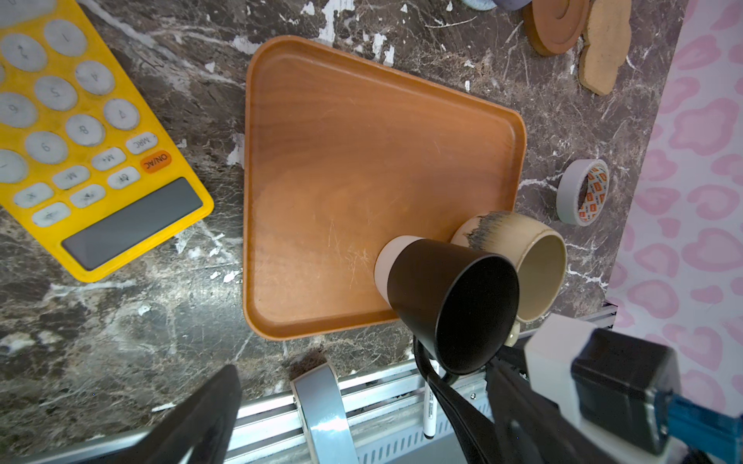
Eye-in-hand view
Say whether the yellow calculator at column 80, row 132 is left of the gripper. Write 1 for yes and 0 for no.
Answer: 1
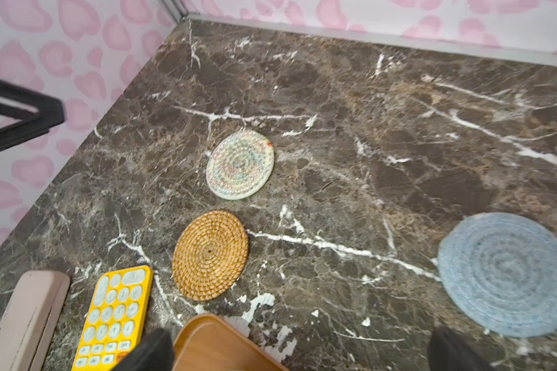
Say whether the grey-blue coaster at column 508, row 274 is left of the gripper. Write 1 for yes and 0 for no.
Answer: 0
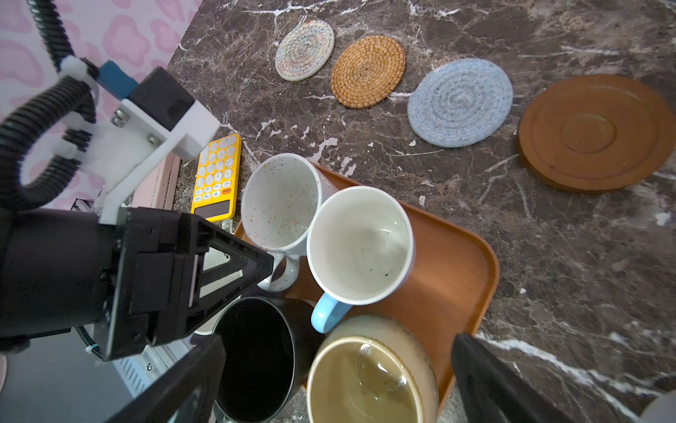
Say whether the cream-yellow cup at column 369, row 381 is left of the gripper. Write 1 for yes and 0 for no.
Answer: 0
